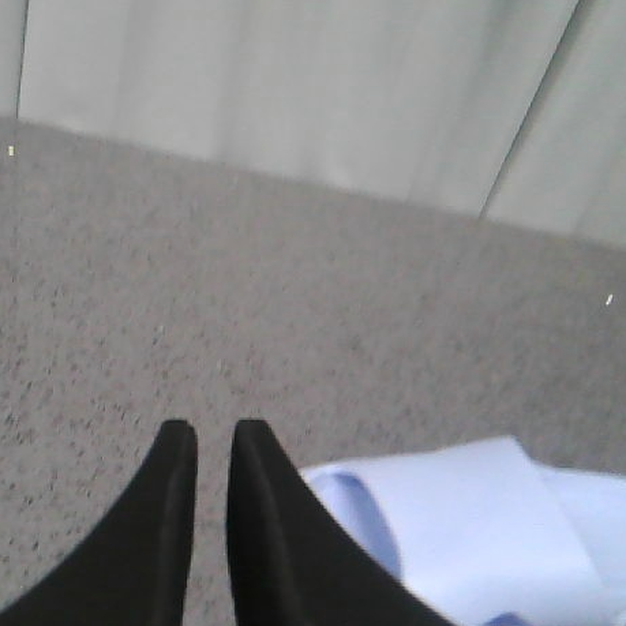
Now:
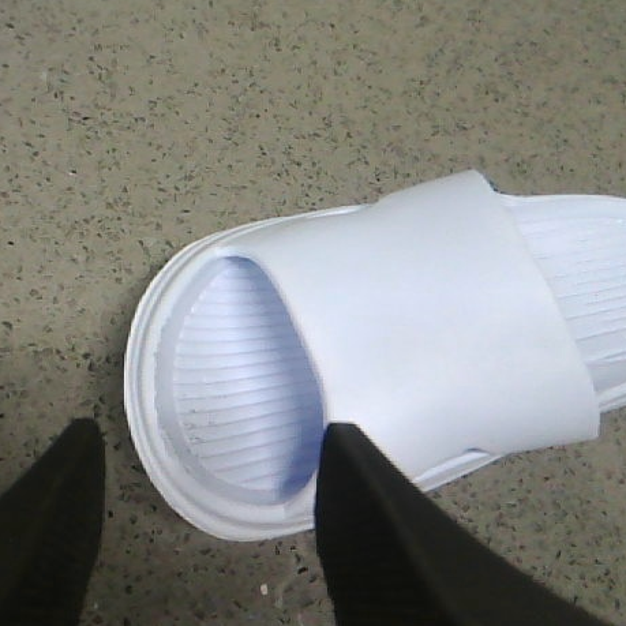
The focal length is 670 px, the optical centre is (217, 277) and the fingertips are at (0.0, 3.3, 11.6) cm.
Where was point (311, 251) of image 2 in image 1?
[395, 472]
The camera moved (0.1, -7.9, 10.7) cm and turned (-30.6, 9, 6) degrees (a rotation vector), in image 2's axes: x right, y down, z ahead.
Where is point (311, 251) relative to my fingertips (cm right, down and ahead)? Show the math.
In image 1: (395, 472)
Lens distortion: small
Without the rotation = (395, 472) rotated by (30.6, -9, -6) degrees = (283, 91)
Parallax in y = 91 - 251 = -160 px
Pixels from centre = 91 - 277 = -186 px
Depth = (focal length * move down - pixels from centre * move ahead) / parallax = (670 * (-7.9) - (-186) * 10.7) / (-160) = (-5293 - (-1990.2)) / (-160) = -3302.8 / (-160) = 20.6 cm
Right of the camera = (x - centre x) * depth / focal length = (311 - 217) * 20.6 / 670 = 2.9 cm
Down from the camera = (y - centre y) * depth / focal length = (251 - 277) * 20.6 / 670 = -0.8 cm
From the fingertips = (right, down, depth) - fingertips = (2.9, -0.8, 20.6) - (0.0, 3.3, 11.6) = (2.9, -4.1, 9.0) cm
Between the fingers? no
